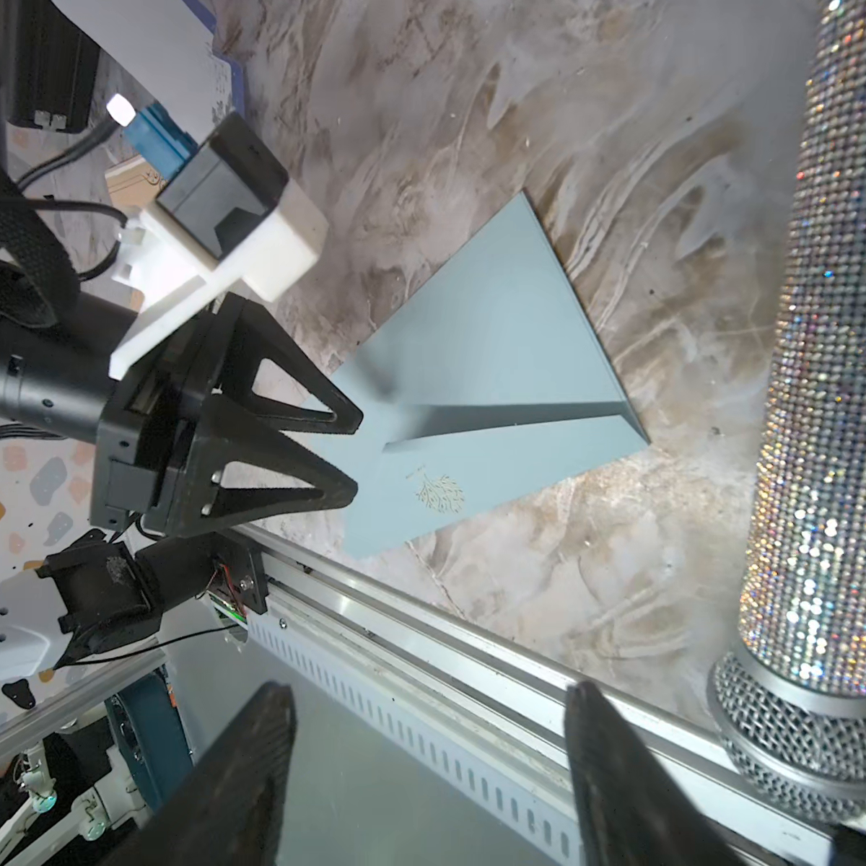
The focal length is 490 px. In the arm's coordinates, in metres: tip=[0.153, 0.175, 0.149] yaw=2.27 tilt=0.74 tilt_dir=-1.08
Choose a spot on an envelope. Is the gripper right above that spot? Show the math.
Envelope: pixel (481, 383)
Spot straight below the gripper: (666, 479)
Offset right in the image ≈ -0.089 m
Offset up in the image ≈ 0.023 m
Image right, in the arm's axes = (cos(yaw), sin(yaw)) = (cos(2.27), sin(2.27)) = (-0.644, 0.765)
Image up, in the arm's axes = (-sin(yaw), cos(yaw)) = (-0.765, -0.644)
Move = offset right × image right + offset up × image up = -0.089 × (-0.644, 0.765) + 0.023 × (-0.765, -0.644) = (0.040, -0.083) m
Target = tip + move = (0.153, 0.175) + (0.040, -0.083) = (0.193, 0.092) m
Distance to move = √(0.040² + (-0.083)²) = 0.092 m
Lined up (within 0.02 m)? 0.092 ≥ 0.02, so no
